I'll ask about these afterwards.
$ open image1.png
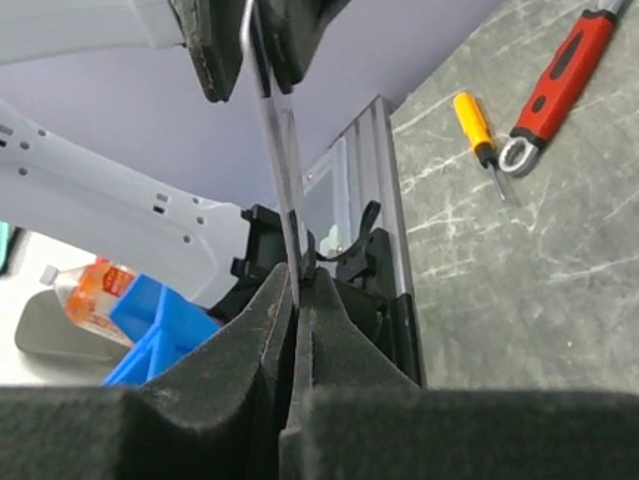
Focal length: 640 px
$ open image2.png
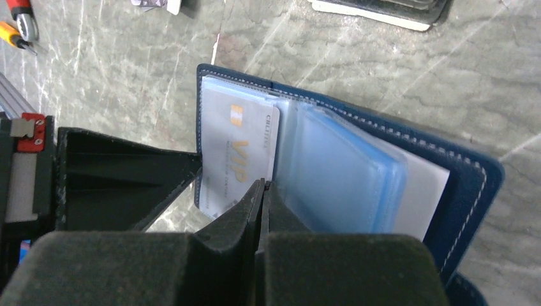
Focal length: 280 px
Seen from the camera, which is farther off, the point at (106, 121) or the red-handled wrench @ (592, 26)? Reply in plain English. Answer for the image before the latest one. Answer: Checking the point at (106, 121) against the red-handled wrench @ (592, 26), the farther from the camera turns out to be the point at (106, 121).
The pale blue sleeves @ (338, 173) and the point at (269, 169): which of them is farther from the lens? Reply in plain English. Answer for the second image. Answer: Comparing the point at (269, 169) and the pale blue sleeves @ (338, 173), the more distant object is the point at (269, 169).
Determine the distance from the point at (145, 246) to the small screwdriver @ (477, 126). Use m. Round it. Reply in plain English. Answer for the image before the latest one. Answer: The estimated distance from the small screwdriver @ (477, 126) to the point at (145, 246) is 0.28 meters.
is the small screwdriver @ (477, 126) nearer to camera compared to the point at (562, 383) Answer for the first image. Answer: No.
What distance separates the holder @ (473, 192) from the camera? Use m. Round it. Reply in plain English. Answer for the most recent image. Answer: Along the camera's viewing axis, the holder @ (473, 192) is 0.09 meters out.
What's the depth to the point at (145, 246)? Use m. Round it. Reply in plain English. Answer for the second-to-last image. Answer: The camera is separated from the point at (145, 246) by 0.43 meters.
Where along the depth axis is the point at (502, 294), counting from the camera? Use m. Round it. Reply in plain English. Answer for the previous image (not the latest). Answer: Looking through the camera, the point at (502, 294) is about 0.44 meters away.
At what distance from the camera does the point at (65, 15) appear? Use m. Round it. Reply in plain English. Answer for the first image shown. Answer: From the lens, the point at (65, 15) is about 0.29 meters away.
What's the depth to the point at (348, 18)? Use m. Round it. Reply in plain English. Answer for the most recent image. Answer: From the look of it, the point at (348, 18) is 0.11 meters from the camera.
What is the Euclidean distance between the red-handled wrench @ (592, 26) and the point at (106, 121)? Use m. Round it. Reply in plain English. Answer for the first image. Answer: The 3D distance between the red-handled wrench @ (592, 26) and the point at (106, 121) comes to 0.53 meters.
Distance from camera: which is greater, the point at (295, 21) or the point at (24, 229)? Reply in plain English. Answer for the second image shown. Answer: Between the point at (24, 229) and the point at (295, 21), the one that lies farther from the camera is the point at (295, 21).
